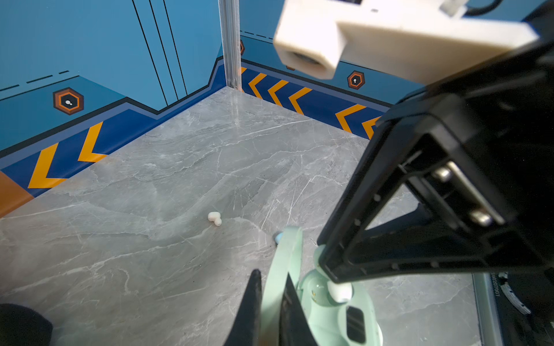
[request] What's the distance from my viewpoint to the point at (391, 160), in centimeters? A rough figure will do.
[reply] Around 8cm
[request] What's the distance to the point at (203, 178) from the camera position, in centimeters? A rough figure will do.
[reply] Around 41cm
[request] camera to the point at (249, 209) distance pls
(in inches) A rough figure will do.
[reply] Around 14in
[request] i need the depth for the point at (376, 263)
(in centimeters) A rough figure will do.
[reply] Around 9cm
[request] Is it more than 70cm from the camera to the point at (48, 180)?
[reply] No
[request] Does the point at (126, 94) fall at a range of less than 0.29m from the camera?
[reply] No
